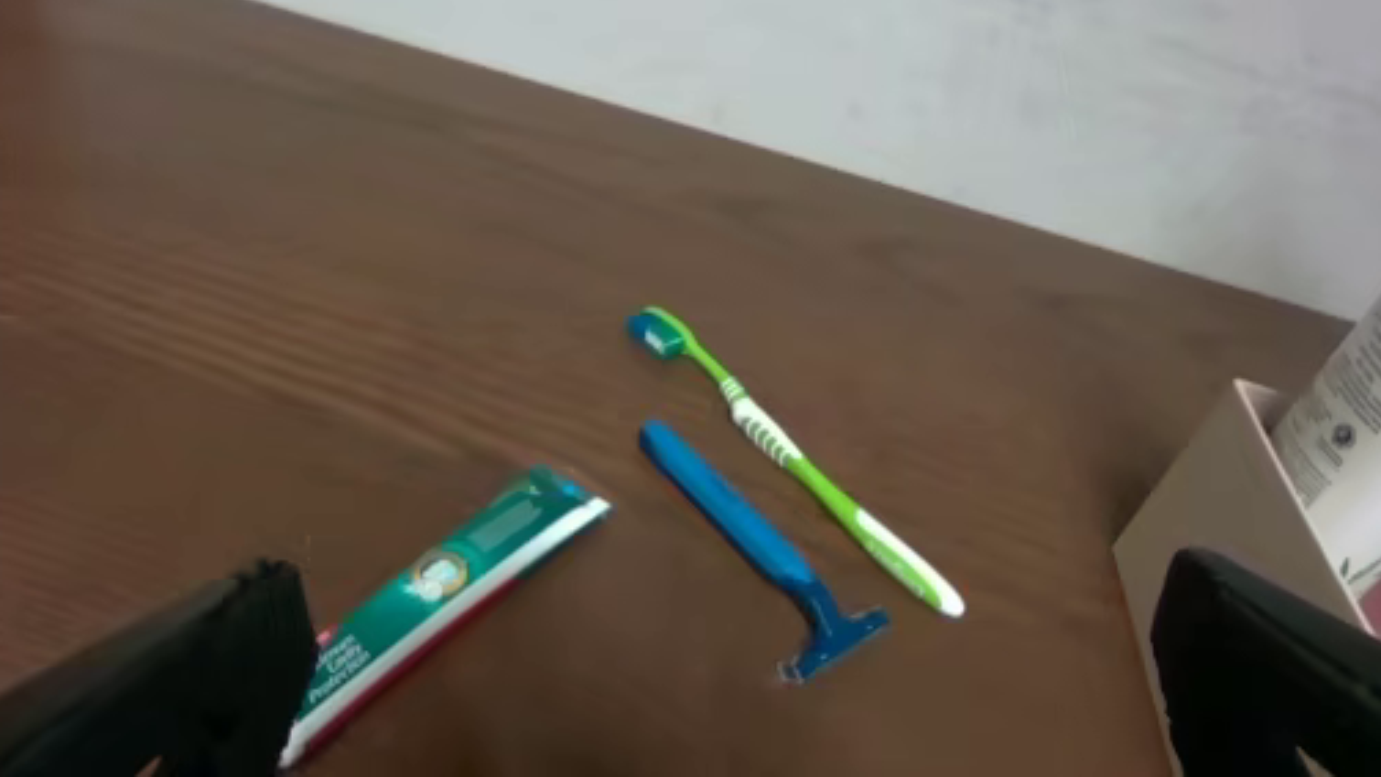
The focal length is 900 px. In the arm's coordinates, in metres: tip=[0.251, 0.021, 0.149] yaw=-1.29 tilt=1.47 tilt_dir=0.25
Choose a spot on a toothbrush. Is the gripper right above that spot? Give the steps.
Toothbrush: pixel (660, 333)
Where the gripper would land: below the picture
Error right in the picture ≈ 0.018 m
Error up in the picture ≈ 0.261 m
Picture right, in the arm's axes = (cos(yaw), sin(yaw)) = (cos(-1.29), sin(-1.29)) = (0.277, -0.961)
Picture up, in the arm's axes = (-sin(yaw), cos(yaw)) = (0.961, 0.277)
Move = error right · picture right + error up · picture up = 0.018 · (0.277, -0.961) + 0.261 · (0.961, 0.277) = (0.256, 0.055) m
Target = tip + move = (0.251, 0.021) + (0.256, 0.055) = (0.507, 0.076) m
Distance to move = √(0.256² + 0.055²) = 0.262 m
Lined up (within 0.02 m)? 0.262 ≥ 0.02, so no
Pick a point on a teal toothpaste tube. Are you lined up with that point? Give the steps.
Teal toothpaste tube: pixel (544, 512)
Where the gripper would land: below the picture
Error right in the picture ≈ -0.016 m
Error up in the picture ≈ 0.147 m
Picture right, in the arm's axes = (cos(yaw), sin(yaw)) = (cos(-1.29), sin(-1.29)) = (0.277, -0.961)
Picture up, in the arm's axes = (-sin(yaw), cos(yaw)) = (0.961, 0.277)
Move = error right · picture right + error up · picture up = -0.016 · (0.277, -0.961) + 0.147 · (0.961, 0.277) = (0.137, 0.056) m
Target = tip + move = (0.251, 0.021) + (0.137, 0.056) = (0.388, 0.077) m
Distance to move = √(0.137² + 0.056²) = 0.148 m
Lined up (within 0.02 m)? 0.148 ≥ 0.02, so no
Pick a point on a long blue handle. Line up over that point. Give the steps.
Long blue handle: pixel (770, 553)
Where the gripper would land: below the picture
Error right in the picture ≈ 0.060 m
Error up in the picture ≈ 0.143 m
Picture right, in the arm's axes = (cos(yaw), sin(yaw)) = (cos(-1.29), sin(-1.29)) = (0.277, -0.961)
Picture up, in the arm's axes = (-sin(yaw), cos(yaw)) = (0.961, 0.277)
Move = error right · picture right + error up · picture up = 0.060 · (0.277, -0.961) + 0.143 · (0.961, 0.277) = (0.154, -0.018) m
Target = tip + move = (0.251, 0.021) + (0.154, -0.018) = (0.405, 0.003) m
Distance to move = √(0.154² + (-0.018)²) = 0.155 m
Already lined up (within 0.02 m)? 0.155 ≥ 0.02, so no
